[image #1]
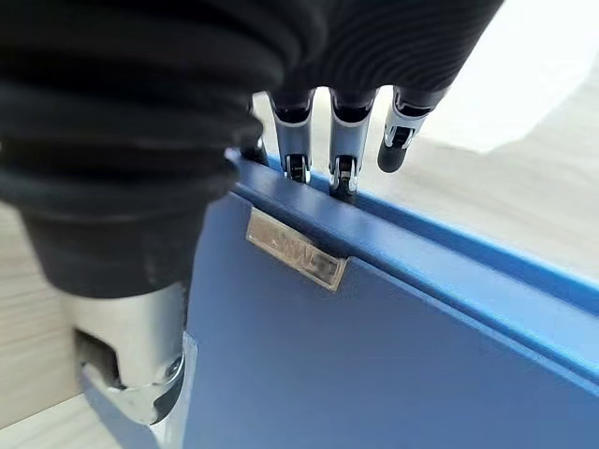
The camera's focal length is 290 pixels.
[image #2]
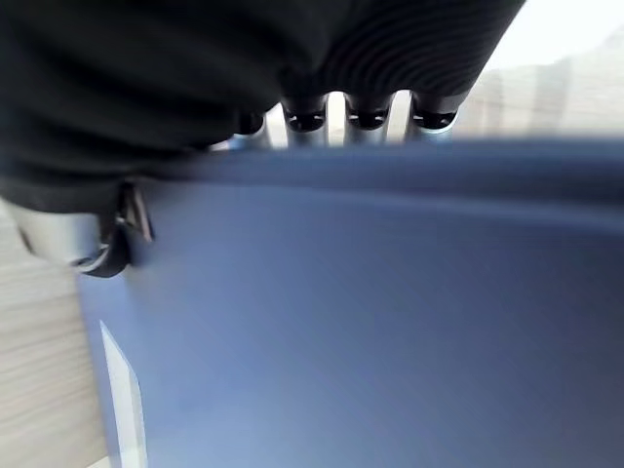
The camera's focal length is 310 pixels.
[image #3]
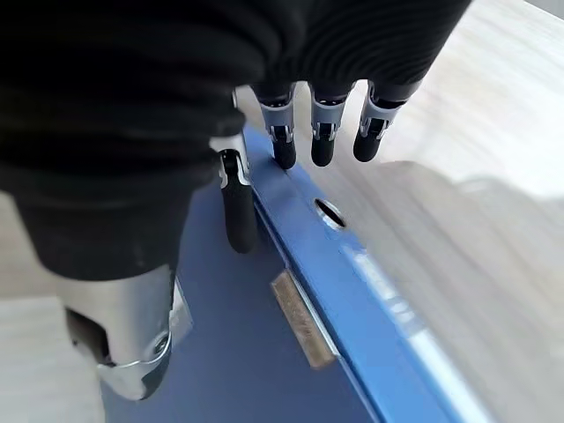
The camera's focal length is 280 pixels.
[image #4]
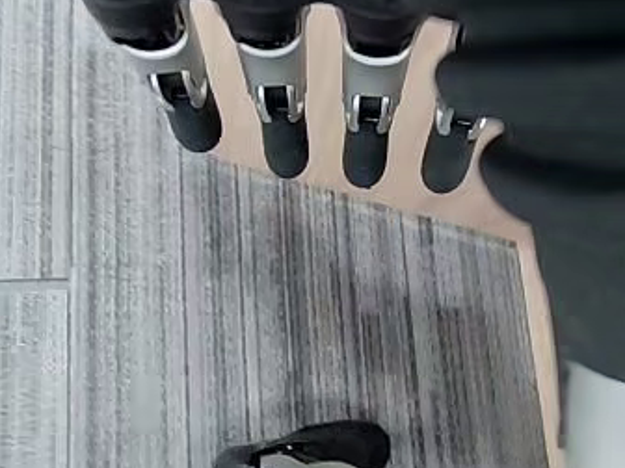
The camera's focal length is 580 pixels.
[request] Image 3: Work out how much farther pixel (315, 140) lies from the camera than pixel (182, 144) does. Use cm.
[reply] I'd say 10.5cm.
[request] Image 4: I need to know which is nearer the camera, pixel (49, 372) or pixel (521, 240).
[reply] Pixel (49, 372).
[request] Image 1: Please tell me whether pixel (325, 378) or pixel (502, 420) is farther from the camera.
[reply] Pixel (325, 378) is the farther one.
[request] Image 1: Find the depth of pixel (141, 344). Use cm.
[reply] Depth: 6.7cm.
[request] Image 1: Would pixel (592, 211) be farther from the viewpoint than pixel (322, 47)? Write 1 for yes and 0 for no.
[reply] 1
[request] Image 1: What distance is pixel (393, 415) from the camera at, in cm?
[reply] Its depth is about 9.6cm.
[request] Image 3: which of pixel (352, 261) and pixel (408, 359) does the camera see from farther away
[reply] The more distant is pixel (352, 261).
